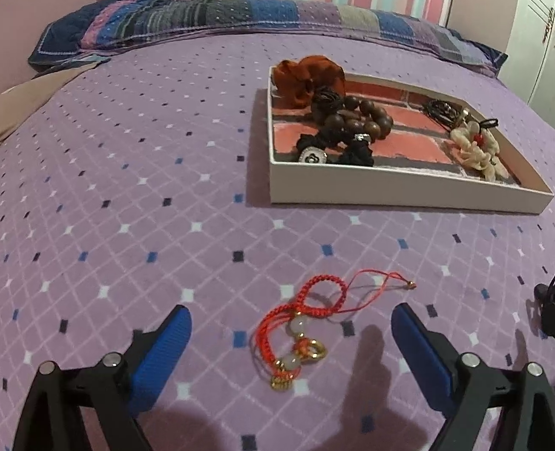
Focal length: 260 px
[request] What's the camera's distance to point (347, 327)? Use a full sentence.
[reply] Relative to the camera, point (347, 327) sits at a depth of 4.9 inches.
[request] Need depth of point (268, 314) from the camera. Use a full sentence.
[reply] The picture puts point (268, 314) at a depth of 5.0 inches.
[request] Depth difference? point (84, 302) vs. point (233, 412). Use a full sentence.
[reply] Compared with point (233, 412), point (84, 302) is farther from the lens by 1.1 inches.
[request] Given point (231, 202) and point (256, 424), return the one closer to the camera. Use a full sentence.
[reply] Point (231, 202) and point (256, 424) differ in depth, and the closer of them is point (256, 424).
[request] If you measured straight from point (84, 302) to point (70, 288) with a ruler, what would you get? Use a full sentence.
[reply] The distance of point (84, 302) from point (70, 288) is about 0.7 inches.
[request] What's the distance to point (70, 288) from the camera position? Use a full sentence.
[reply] Point (70, 288) lies at roughly 5.0 inches from the camera.
